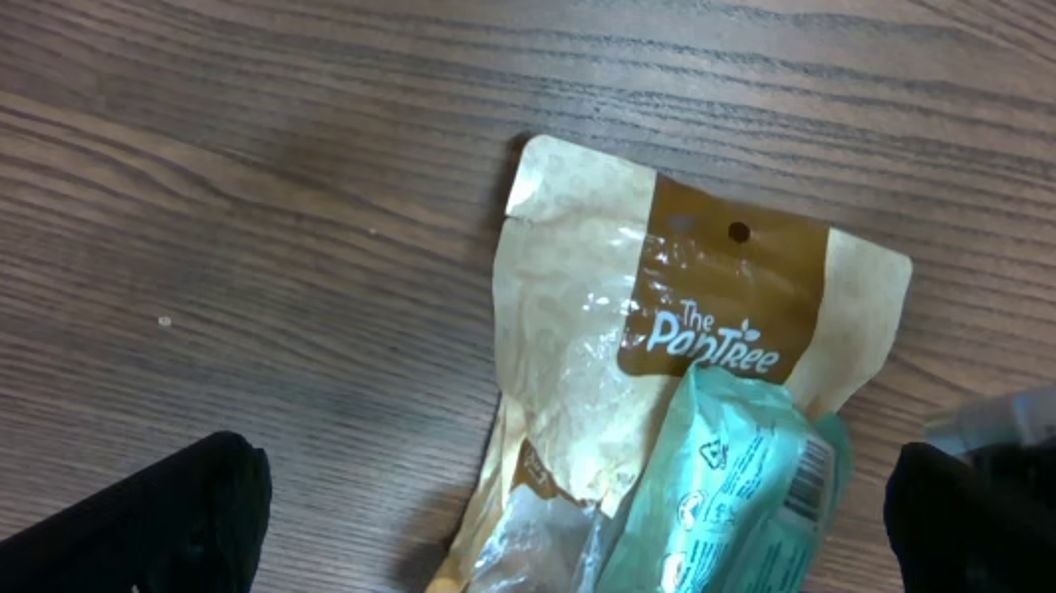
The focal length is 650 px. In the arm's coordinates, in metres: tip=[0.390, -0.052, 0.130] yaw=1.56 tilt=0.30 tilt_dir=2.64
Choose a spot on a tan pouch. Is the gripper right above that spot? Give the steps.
Tan pouch: pixel (660, 278)
Spot straight below the gripper: (518, 287)
Error right in the picture: about 0.044 m
Error up in the picture: about 0.002 m
Picture right, in the arm's axes = (cos(yaw), sin(yaw)) = (cos(1.56), sin(1.56)) = (0.011, 1.000)
Picture up, in the arm's axes = (-sin(yaw), cos(yaw)) = (-1.000, 0.011)
Move = error right * picture right + error up * picture up = 0.044 * (0.011, 1.000) + 0.002 * (-1.000, 0.011) = (-0.002, 0.044) m
New position = tip + move = (0.390, -0.052) + (-0.002, 0.044) = (0.388, -0.008) m
Distance to move = sqrt((-0.002)^2 + 0.044^2) = 0.044 m
Lined up (within 0.02 m)? 0.044 >= 0.02, so no
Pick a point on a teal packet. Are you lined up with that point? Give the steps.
Teal packet: pixel (749, 469)
Spot straight below the gripper: (518, 287)
Error right in the picture: about 0.071 m
Error up in the picture: about -0.055 m
Picture right, in the arm's axes = (cos(yaw), sin(yaw)) = (cos(1.56), sin(1.56)) = (0.011, 1.000)
Picture up, in the arm's axes = (-sin(yaw), cos(yaw)) = (-1.000, 0.011)
Move = error right * picture right + error up * picture up = 0.071 * (0.011, 1.000) + (-0.055) * (-1.000, 0.011) = (0.056, 0.070) m
New position = tip + move = (0.390, -0.052) + (0.056, 0.070) = (0.446, 0.018) m
Distance to move = sqrt(0.056^2 + 0.070^2) = 0.090 m
Lined up (within 0.02 m)? 0.090 >= 0.02, so no
